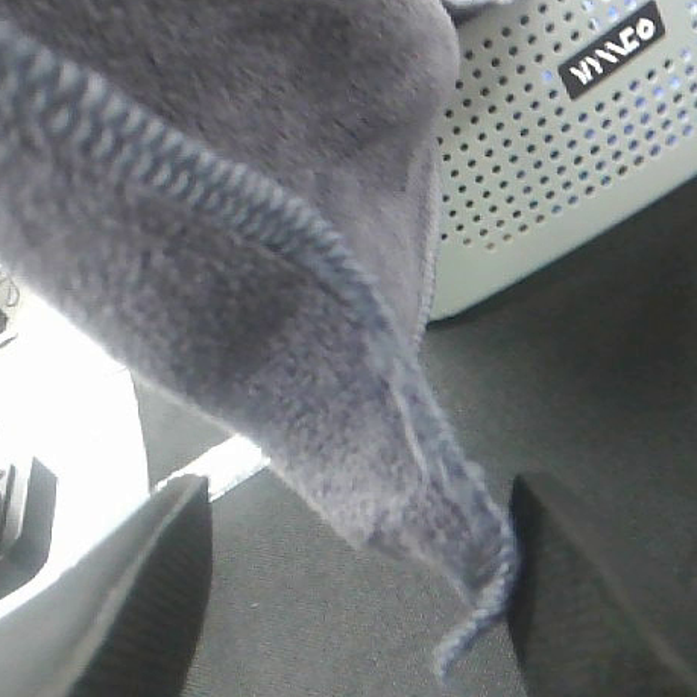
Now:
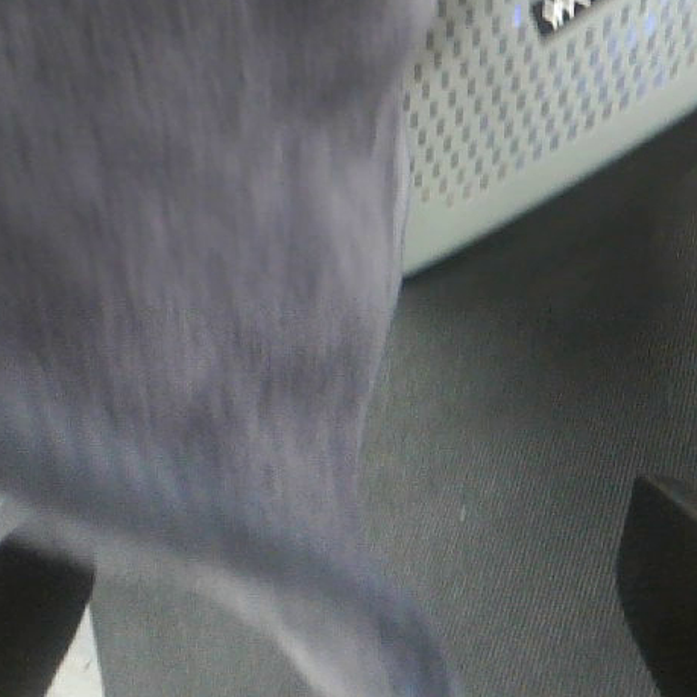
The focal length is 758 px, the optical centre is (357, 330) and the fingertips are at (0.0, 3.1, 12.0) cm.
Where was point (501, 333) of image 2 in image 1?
[541, 367]
